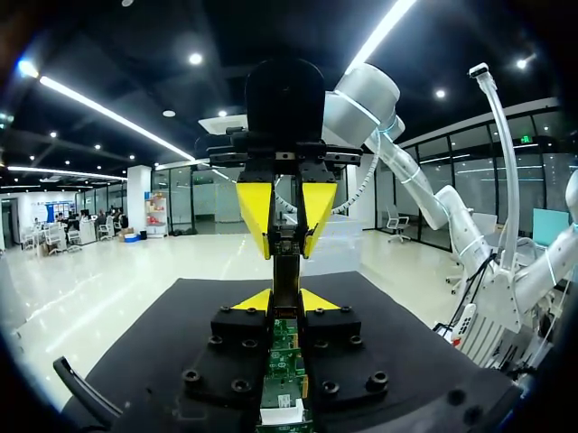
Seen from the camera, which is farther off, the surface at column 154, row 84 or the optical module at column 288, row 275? The surface at column 154, row 84.
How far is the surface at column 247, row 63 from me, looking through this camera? 175.2cm.
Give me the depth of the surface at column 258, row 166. 14.2cm.
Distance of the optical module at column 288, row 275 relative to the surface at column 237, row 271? 288.1cm.
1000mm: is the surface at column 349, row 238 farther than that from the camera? Yep.
